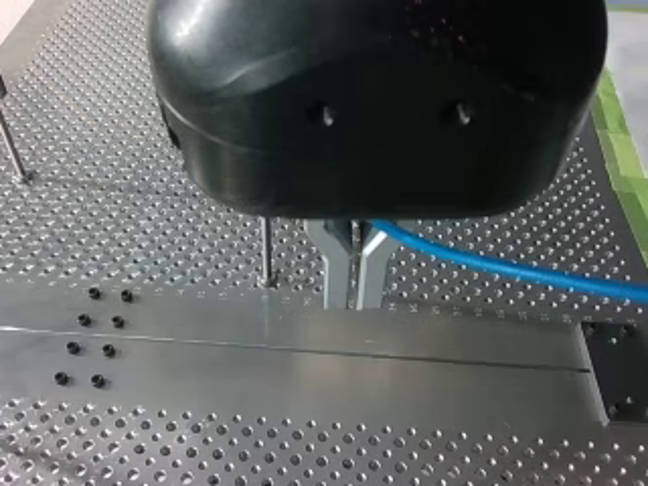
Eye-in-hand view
(1) So how far away from us is point (642, 124) in this picture? Reply in plain English.
Solution: Close to 807mm.
(2) What distance is point (189, 335) from the camera at? Reply in plain English.
Solution: Approximately 541mm.
(3) Length of the straight line joining point (642, 124) and point (33, 290)? Reply in plain English.
Solution: I get 745mm.
(4) Is point (252, 377) further back in the scene than point (9, 55)? (Y/N)
Solution: N
(5) i need the depth for point (33, 290)
Reply in plain English.
Solution: About 565mm.
(6) What is the depth value of point (620, 106)? Reply in plain English.
Solution: 830mm.
(7) Point (9, 55) to point (189, 335), how far? Reply in plain English.
Solution: They're about 544mm apart.
(8) Say the depth of point (517, 219). Reply in plain English.
Solution: Around 667mm.
